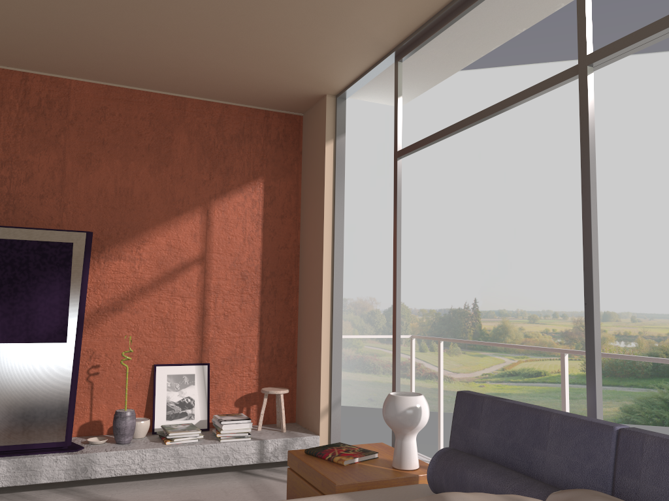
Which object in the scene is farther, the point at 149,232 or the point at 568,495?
the point at 149,232

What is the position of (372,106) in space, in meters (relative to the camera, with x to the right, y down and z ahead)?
(1.47, -5.66, 22.75)

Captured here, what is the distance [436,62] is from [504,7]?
85 centimetres

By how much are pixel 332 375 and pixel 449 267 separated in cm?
1705

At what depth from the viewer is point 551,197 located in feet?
67.4

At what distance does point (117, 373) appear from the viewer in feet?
15.4

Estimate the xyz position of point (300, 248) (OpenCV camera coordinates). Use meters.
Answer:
(-0.32, -0.02, 5.41)

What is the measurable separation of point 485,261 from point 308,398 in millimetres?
16958

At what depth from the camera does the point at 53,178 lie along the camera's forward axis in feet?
15.2

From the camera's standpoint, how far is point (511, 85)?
21.3 m

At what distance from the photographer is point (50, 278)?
4.19 metres

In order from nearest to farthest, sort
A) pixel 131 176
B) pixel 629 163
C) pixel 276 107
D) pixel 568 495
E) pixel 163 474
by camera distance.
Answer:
pixel 568 495, pixel 163 474, pixel 131 176, pixel 276 107, pixel 629 163

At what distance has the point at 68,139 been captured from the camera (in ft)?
15.4

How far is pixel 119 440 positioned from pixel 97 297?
1145mm

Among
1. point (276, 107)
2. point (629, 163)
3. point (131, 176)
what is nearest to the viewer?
point (131, 176)

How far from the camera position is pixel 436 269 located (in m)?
21.4

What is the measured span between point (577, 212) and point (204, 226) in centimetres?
1802

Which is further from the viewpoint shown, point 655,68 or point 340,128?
point 655,68

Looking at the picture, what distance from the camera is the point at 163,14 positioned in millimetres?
3691

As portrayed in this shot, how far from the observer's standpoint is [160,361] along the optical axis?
4835 mm

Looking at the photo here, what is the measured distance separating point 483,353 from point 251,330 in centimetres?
1689

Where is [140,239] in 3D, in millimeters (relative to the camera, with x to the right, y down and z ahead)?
(-1624, -96, 4856)

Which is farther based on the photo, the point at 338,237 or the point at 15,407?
the point at 338,237
